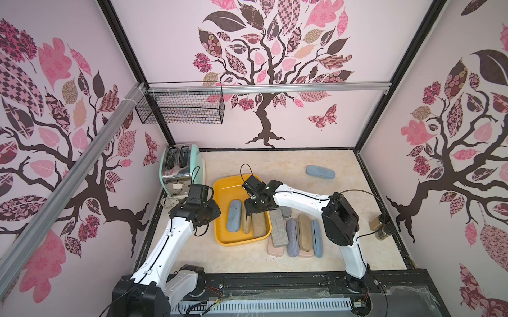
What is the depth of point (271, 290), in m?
0.745
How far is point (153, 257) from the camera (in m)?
0.444
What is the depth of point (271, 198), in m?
0.634
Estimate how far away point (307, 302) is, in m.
0.721
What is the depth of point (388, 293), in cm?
73.0
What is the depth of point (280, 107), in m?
1.066
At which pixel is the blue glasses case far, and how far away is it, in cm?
(311, 169), 109.6 cm
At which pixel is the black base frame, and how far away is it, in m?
(401, 293), 0.738 m
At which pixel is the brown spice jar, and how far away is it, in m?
(377, 222), 0.847 m
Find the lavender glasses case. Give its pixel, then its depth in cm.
(292, 233), 83.3 cm
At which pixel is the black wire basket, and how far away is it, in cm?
(158, 106), 101.7 cm
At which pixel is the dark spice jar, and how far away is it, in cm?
(382, 233), 82.9 cm
